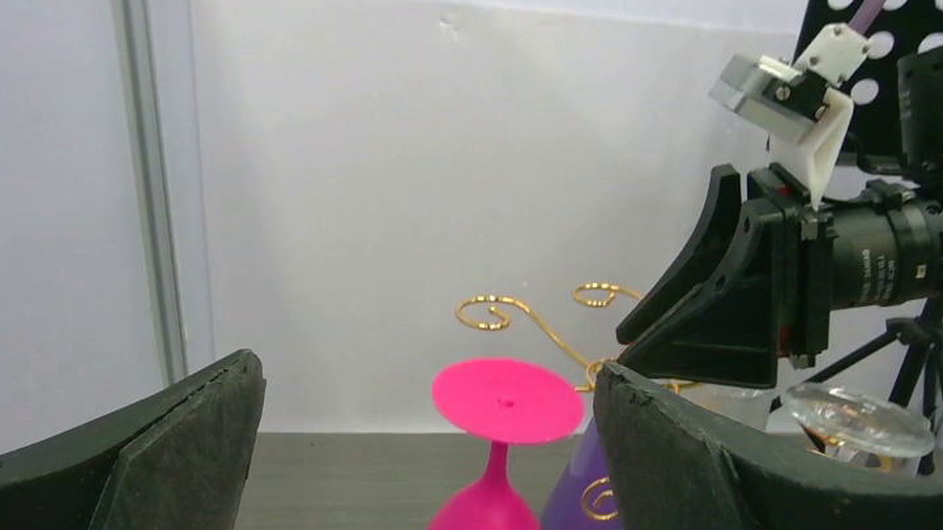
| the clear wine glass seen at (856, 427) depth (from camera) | 283 millimetres |
